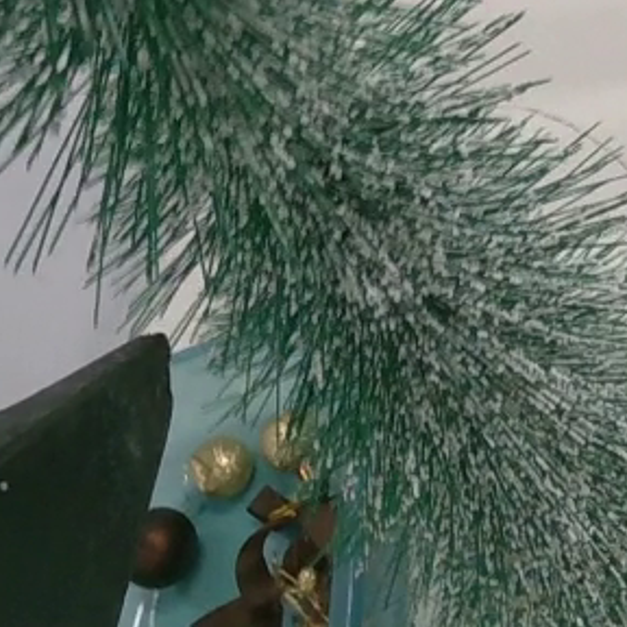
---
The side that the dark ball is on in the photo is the left.
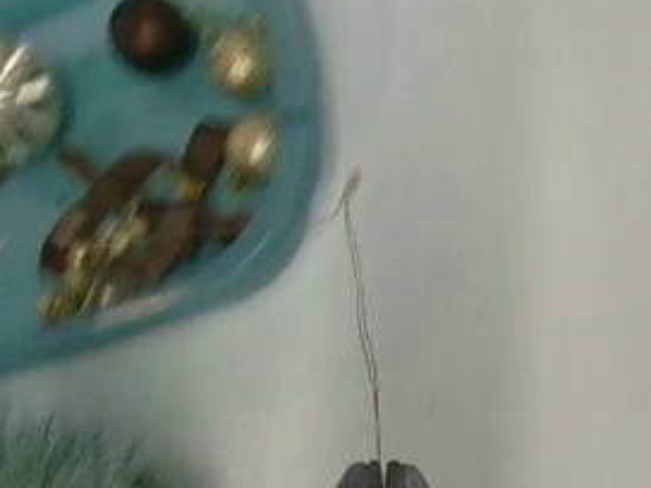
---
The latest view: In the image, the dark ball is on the left.
